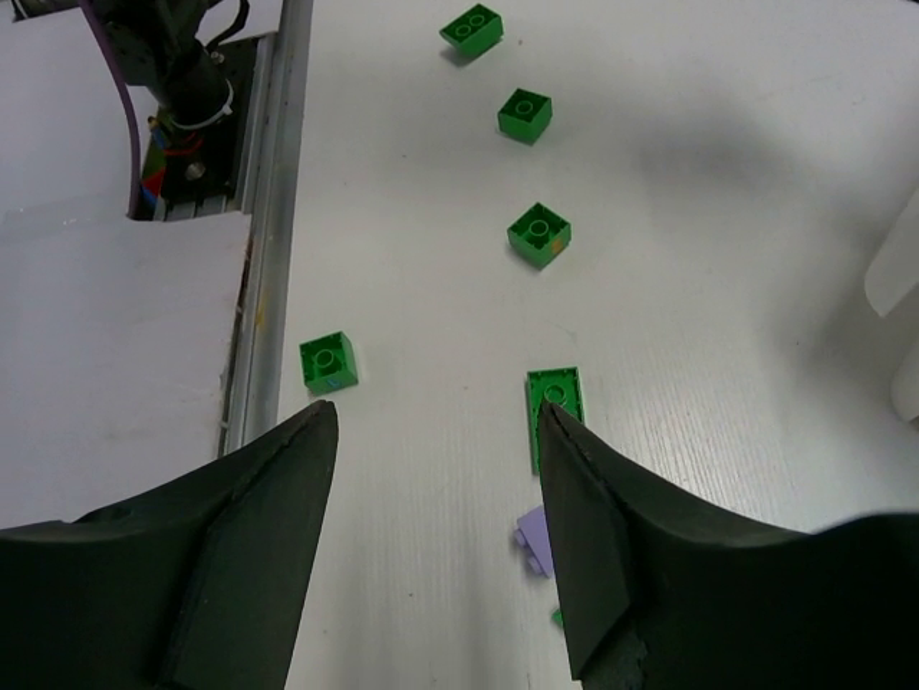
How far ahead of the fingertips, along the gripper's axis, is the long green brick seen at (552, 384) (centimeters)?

12.6 centimeters

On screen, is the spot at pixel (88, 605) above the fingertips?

no

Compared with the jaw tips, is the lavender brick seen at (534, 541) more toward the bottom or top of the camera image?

bottom

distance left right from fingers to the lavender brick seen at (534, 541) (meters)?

0.045 meters right

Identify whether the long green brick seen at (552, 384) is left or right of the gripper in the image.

right

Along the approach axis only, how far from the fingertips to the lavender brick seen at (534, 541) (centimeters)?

2.8 centimeters

